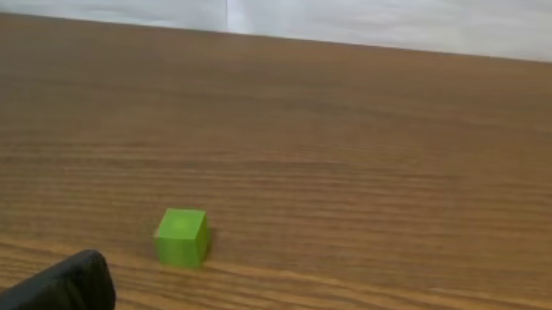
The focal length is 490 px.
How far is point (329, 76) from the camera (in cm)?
56.0
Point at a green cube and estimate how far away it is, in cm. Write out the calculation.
Location: (182, 236)
Edge pixels: (182, 210), (182, 266)
Apparent span = 266 − 210 = 56 px
True span ≈ 3.6 cm
Distance = focal length × true span ÷ apparent span = 490 × 3.6 ÷ 56 = 31.5 cm
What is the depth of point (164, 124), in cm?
46.0
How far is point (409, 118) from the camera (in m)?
0.489
